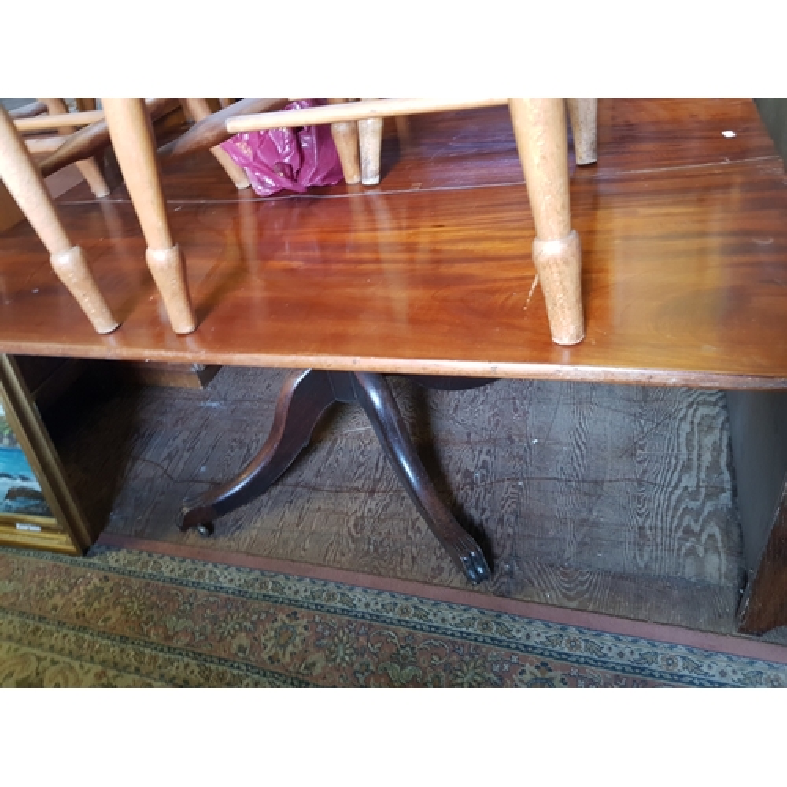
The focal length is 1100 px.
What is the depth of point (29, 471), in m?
1.99
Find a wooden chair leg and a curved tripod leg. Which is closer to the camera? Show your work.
Wooden chair leg: pixel (550, 214), depth ~ 129.0 cm
Curved tripod leg: pixel (416, 474), depth ~ 187.6 cm
Comparison: 129.0 < 187.6
Answer: wooden chair leg
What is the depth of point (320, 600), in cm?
190.3
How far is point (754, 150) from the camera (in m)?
1.65
